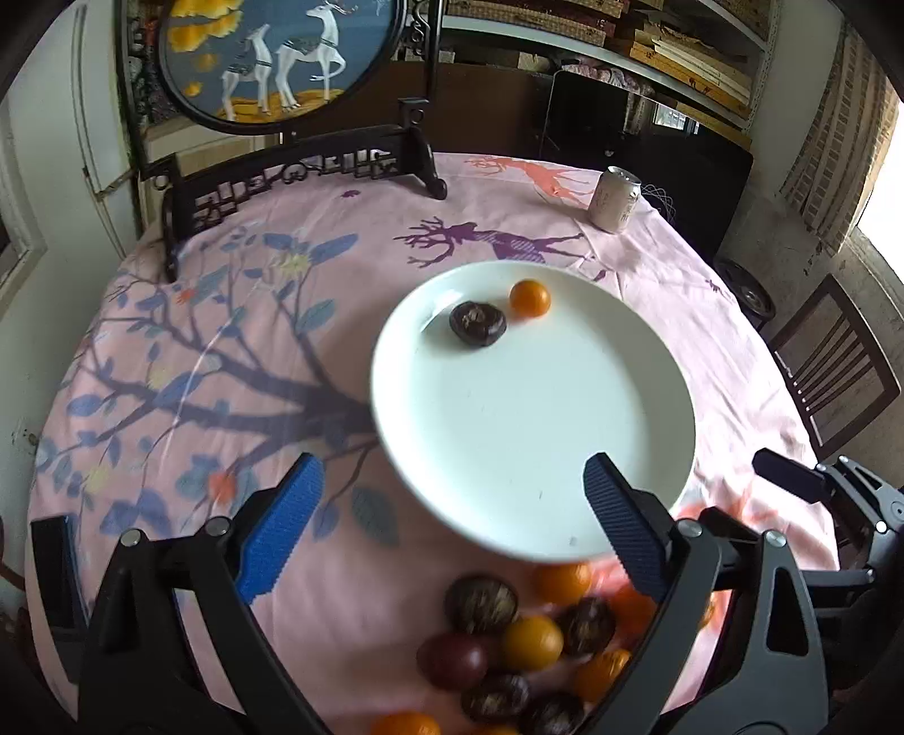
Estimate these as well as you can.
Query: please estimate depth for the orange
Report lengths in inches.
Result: 11.2
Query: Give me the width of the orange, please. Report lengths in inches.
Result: 1.5
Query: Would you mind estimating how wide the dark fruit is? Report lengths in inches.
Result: 1.6
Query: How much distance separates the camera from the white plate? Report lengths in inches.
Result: 10.4
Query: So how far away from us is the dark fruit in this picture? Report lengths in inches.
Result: 10.7
